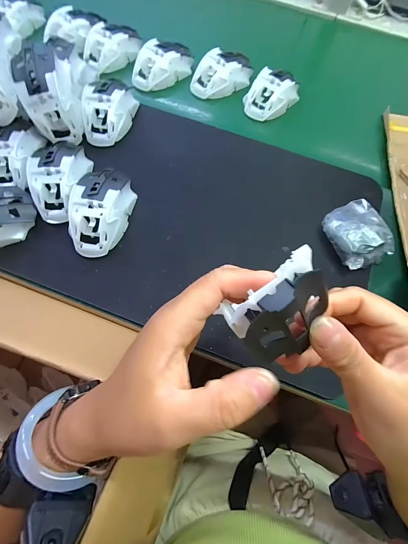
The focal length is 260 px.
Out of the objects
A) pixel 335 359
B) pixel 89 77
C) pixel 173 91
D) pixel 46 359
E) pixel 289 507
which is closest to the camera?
pixel 335 359

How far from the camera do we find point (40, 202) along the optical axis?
1.032 ft

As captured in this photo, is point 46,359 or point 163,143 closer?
point 46,359

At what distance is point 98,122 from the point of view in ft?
1.191

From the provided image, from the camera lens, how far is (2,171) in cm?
33.4

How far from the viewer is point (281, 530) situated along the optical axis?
0.918 feet

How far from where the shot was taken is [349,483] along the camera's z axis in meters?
0.233

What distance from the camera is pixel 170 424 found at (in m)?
0.117

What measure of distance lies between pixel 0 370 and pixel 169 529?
0.465 meters

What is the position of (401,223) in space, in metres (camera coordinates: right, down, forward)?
(0.259, -0.064, 0.343)

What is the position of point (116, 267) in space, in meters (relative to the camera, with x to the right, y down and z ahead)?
(-0.105, -0.005, 0.312)

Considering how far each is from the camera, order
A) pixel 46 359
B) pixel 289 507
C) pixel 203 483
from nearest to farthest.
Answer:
pixel 46 359 < pixel 289 507 < pixel 203 483

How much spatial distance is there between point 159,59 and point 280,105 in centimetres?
20.2

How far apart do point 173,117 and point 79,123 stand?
0.431 feet

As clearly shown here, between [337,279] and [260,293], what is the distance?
0.736 feet

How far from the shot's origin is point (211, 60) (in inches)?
16.31

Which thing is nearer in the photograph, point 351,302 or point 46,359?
point 351,302

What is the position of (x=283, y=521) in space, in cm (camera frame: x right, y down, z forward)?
(8.8, 27.6, 29.0)

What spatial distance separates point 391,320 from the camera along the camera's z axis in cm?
15.0

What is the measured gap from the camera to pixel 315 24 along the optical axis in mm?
586

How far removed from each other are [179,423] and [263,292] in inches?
2.83

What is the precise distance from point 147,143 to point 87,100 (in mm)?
92

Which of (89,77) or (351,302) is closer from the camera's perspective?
(351,302)
